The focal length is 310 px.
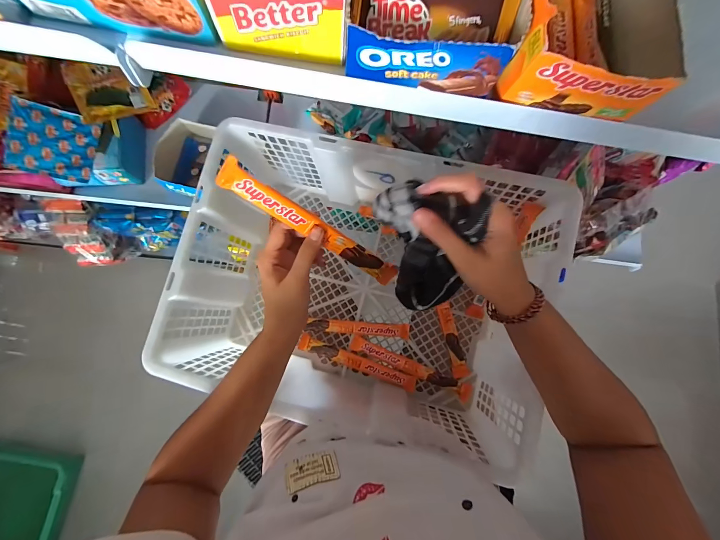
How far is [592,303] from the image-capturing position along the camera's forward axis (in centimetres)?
168.0

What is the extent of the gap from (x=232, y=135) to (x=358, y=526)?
1.507 feet

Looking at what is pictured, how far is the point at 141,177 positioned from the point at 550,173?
756 millimetres

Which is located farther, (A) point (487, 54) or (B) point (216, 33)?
(B) point (216, 33)

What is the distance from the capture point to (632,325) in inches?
59.97

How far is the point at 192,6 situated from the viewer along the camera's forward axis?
21.4 centimetres

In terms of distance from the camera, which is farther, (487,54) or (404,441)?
(404,441)

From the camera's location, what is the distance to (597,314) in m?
1.668

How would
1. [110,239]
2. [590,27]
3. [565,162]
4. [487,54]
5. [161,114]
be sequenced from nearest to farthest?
[487,54], [590,27], [565,162], [161,114], [110,239]

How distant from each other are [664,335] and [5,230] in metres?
2.385

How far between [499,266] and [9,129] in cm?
78.2

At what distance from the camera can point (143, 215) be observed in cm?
78.4

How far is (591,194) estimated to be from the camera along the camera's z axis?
1.796ft

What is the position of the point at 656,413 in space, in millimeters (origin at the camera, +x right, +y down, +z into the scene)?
(1483, 718, 1530)

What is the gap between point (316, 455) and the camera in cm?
26.6

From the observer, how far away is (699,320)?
49.05 inches

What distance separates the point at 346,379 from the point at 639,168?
776 mm

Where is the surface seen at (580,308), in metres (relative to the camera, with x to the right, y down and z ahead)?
(1.244, 0.220, 1.732)

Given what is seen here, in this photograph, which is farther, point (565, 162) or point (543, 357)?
point (565, 162)

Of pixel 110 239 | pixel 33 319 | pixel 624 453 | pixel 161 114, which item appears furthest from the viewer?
pixel 33 319

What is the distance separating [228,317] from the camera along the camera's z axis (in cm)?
52.9

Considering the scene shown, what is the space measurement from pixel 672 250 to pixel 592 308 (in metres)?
0.508

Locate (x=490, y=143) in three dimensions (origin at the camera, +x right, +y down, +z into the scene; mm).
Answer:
(236, -231, 555)
